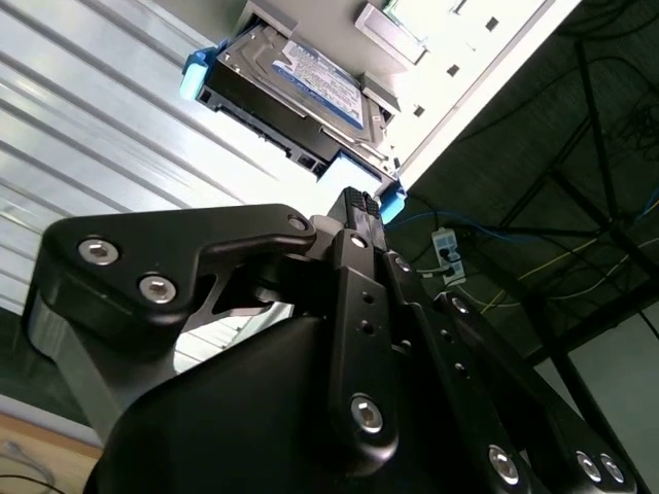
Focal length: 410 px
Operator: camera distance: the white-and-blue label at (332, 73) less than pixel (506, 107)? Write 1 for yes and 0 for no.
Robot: 1
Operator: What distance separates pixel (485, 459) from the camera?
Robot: 6.6 centimeters
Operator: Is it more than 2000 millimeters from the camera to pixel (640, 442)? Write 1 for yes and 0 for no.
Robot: 0
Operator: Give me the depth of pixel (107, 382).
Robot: 6.6 centimeters
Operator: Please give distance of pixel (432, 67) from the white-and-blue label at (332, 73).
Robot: 8.7 centimeters
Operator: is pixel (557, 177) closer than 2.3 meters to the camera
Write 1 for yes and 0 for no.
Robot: 1
